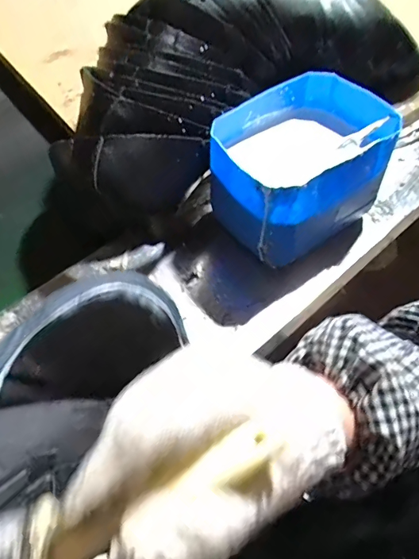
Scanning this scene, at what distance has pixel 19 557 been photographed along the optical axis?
0.600 ft

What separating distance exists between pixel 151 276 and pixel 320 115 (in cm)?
29.2

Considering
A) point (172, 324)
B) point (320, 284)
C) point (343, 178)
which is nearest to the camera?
point (172, 324)

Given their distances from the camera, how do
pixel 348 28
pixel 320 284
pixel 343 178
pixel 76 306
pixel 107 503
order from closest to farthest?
pixel 107 503, pixel 76 306, pixel 343 178, pixel 320 284, pixel 348 28

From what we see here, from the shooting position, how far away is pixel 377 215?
577mm

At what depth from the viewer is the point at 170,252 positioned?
0.54 meters

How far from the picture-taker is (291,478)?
188mm

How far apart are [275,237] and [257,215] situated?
3.2cm

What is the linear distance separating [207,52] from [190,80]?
0.139 feet

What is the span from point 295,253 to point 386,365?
0.942 feet

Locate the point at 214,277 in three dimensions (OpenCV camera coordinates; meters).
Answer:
(0.006, -0.002, 0.510)

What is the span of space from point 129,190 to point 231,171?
0.370 ft

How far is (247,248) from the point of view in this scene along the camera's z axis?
0.52 m

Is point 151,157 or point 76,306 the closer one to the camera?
point 76,306

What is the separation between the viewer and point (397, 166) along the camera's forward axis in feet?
2.14

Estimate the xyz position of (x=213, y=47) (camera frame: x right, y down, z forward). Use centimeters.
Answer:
(0.5, -26.0, 50.3)

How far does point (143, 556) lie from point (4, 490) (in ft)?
0.42

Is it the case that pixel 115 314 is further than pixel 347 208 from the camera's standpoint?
No

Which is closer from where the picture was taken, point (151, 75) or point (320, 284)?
point (151, 75)

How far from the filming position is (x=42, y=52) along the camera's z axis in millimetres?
725

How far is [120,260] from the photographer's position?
0.52 metres

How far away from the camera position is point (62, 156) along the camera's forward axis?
1.584ft

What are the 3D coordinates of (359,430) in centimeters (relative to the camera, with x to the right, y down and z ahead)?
(7.6, 7.7, 22.9)
